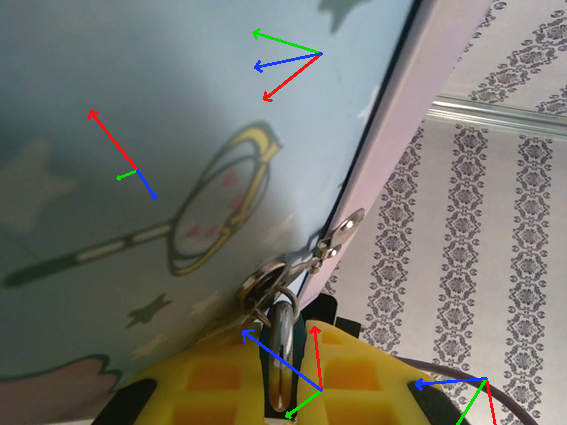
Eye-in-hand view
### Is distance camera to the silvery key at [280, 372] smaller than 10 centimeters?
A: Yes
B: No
A

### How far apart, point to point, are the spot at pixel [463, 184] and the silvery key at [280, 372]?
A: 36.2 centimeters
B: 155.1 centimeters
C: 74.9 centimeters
C

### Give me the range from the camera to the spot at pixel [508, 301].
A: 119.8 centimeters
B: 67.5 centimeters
B

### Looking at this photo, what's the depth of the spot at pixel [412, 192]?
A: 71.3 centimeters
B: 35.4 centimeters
A

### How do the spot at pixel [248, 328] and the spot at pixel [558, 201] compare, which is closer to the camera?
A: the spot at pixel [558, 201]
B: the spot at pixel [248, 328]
B

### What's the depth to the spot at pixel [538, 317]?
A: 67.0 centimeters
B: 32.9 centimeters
A

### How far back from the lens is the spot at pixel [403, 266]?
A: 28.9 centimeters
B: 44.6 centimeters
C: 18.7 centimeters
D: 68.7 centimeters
D

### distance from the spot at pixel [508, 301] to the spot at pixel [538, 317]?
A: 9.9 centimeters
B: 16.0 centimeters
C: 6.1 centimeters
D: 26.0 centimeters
C

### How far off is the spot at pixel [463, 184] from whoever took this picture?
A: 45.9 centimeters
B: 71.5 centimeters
B

